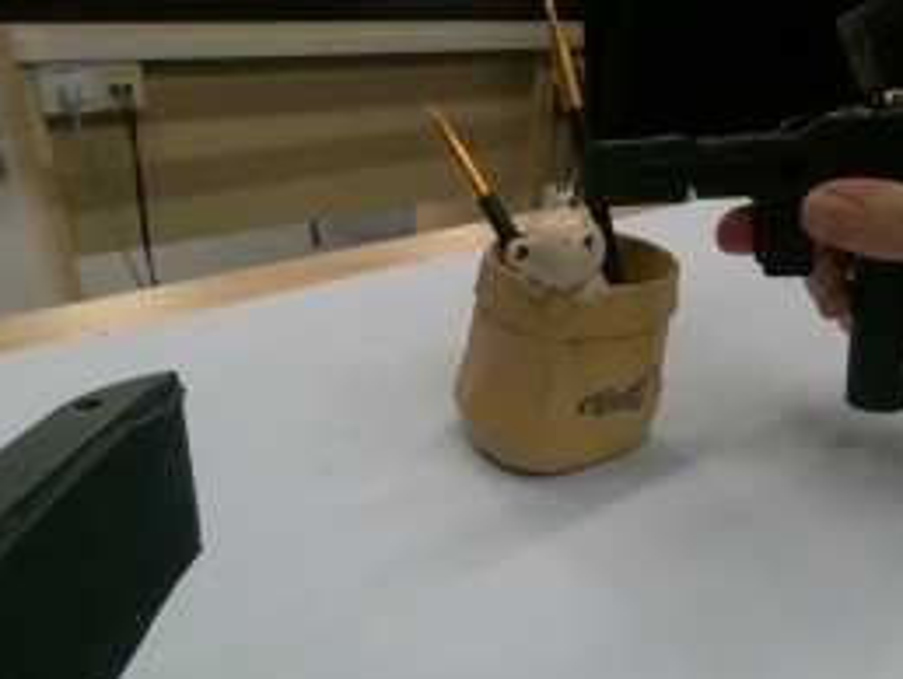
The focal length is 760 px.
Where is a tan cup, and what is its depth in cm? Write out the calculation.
Location: (561, 365)
Endpoints: (471, 335), (661, 369)
Apparent span = √((661 - 471)² + (369 - 335)²) = 193 px
Actual span ≈ 7.5 cm
Depth = focal length × actual span / apparent span = 760 × 7.5 / 193 = 29.5 cm
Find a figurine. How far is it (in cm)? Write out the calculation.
Location: (554, 257)
Endpoints: (528, 290), (599, 228)
Apparent span = √((599 - 528)² + (290 - 228)²) = 94 px
Actual span ≈ 3.1 cm
Depth = focal length × actual span / apparent span = 760 × 3.1 / 94 = 25.1 cm
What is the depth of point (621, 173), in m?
0.268
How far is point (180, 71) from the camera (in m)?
1.437
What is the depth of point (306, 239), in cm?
257.5
